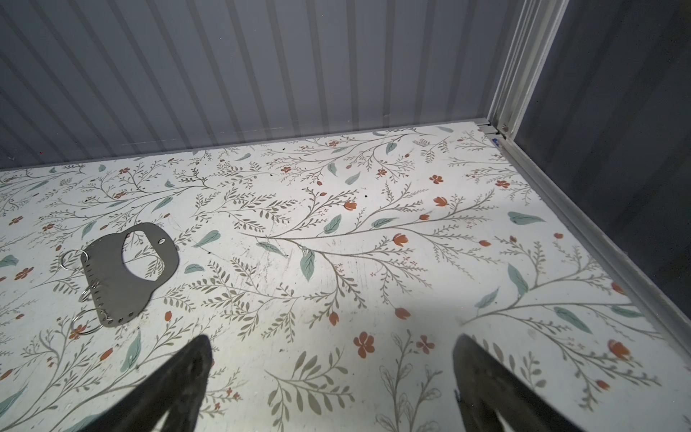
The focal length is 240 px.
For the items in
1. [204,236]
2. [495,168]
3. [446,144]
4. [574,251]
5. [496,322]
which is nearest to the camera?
[496,322]

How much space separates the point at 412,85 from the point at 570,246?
0.309 m

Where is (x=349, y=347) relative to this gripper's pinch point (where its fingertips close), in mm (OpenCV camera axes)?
(14, 50, 95)

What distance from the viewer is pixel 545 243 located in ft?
0.758

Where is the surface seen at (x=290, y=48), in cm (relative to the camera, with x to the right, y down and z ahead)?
(-6.7, -23.8, 38.0)

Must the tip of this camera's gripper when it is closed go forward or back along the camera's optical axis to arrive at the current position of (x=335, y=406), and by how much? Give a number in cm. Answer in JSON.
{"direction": "forward", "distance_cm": 7.1}

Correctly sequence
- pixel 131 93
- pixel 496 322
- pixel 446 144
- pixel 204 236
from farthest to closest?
1. pixel 131 93
2. pixel 446 144
3. pixel 204 236
4. pixel 496 322

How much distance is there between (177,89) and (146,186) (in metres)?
0.169

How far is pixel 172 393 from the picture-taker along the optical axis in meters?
0.068

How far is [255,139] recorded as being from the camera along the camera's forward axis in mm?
482

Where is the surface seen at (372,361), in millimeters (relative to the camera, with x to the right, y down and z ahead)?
(30, 106, 181)

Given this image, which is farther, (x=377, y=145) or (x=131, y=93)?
(x=131, y=93)

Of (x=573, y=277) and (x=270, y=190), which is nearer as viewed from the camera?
(x=573, y=277)

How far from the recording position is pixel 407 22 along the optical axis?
356mm

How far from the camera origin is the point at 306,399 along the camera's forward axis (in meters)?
0.170

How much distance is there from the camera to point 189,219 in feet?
1.040

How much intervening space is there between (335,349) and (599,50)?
1.346ft

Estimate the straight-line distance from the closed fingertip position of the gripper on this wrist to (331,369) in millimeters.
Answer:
106

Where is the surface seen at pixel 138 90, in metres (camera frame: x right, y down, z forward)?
(-0.341, -0.197, 0.425)

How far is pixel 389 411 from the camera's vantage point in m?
0.160

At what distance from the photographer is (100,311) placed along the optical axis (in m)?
0.234

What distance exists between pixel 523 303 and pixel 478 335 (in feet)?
0.160

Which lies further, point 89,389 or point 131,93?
point 131,93

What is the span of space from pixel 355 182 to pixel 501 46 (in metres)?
0.308

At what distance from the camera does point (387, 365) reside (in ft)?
0.584

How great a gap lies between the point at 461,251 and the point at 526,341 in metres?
0.080

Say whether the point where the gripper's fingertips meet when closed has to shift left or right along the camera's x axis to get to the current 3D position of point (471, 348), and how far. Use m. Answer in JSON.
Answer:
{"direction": "right", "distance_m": 0.049}
